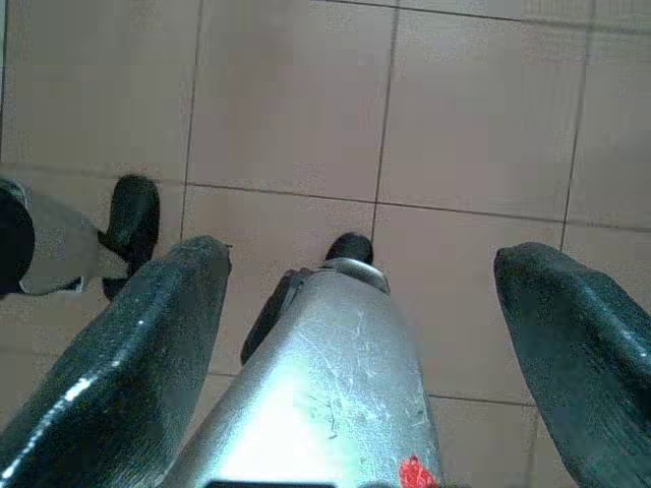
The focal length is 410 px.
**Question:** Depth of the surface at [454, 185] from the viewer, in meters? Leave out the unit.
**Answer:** 0.622

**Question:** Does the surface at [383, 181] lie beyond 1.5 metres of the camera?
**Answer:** nope

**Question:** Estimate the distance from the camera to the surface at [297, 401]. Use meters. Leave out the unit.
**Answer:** 0.109

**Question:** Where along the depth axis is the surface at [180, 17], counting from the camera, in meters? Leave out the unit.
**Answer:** 0.623

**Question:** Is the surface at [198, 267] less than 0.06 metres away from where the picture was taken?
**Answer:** nope

